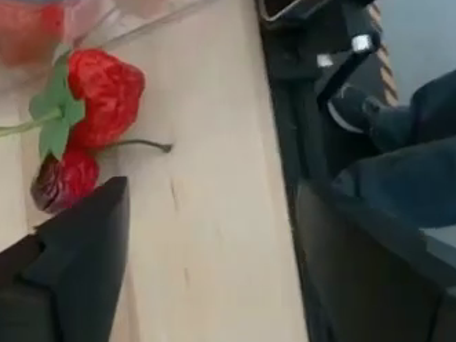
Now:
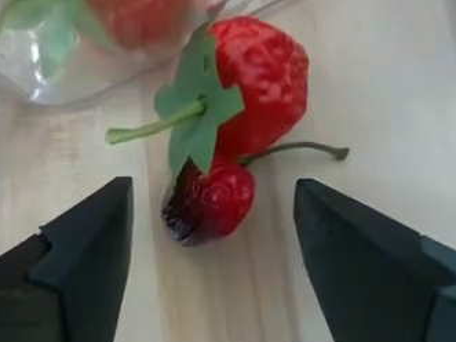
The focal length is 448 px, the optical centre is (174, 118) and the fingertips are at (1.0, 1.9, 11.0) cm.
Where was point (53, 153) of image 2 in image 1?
out of view
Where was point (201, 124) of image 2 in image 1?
[60, 125]
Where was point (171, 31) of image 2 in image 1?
[44, 53]
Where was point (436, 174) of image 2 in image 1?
[232, 164]
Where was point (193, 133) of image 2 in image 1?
[54, 131]
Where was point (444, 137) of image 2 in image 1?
[239, 138]
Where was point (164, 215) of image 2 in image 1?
[32, 190]
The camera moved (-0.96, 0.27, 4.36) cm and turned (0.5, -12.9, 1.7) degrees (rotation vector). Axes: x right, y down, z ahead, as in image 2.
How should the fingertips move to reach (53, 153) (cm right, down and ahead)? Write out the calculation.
Same point in image 1: out of view, so can't triangulate
Estimated depth ≈ 11.9 cm
Right of the camera = (x − centre x) × depth ÷ focal length = (53 − 174) × 11.9 ÷ 448 = -3.2 cm
Down from the camera = (y − centre y) × depth ÷ focal length = (153 − 118) × 11.9 ÷ 448 = 0.9 cm
From the fingertips = (right, down, depth) − fingertips = (-3.2, 0.9, 11.9) − (1.0, 1.9, 11.0) = (-4.2, -1.0, 0.9) cm
If I closed now, would that point be between the fingertips? maybe
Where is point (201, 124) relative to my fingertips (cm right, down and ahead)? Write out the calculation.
Same point in image 1: (60, 125)
Lens distortion: small
With the camera's turn undone = (60, 125) rotated by (-0.5, 12.9, -1.7) degrees = (164, 130)
Disparity in x = 164 − 201 = -37 px
Pixels from centre = 164 − 174 = -10 px
Depth = (focal length × move right − pixels from centre × move ahead) ÷ disparity = (448 × (-0.96) − (-10) × 4.36) ÷ (-37) = (-430.08 − (-43.6)) ÷ (-37) = -386.48 ÷ (-37) = 10.4 cm
Right of the camera = (x − centre x) × depth ÷ focal length = (201 − 174) × 10.4 ÷ 448 = 0.6 cm
Down from the camera = (y − centre y) × depth ÷ focal length = (124 − 118) × 10.4 ÷ 448 = 0.1 cm
From the fingertips = (right, down, depth) − fingertips = (0.6, 0.1, 10.4) − (1.0, 1.9, 11.0) = (-0.4, -1.8, -0.6) cm
If I closed now, would that point be between the fingertips? no
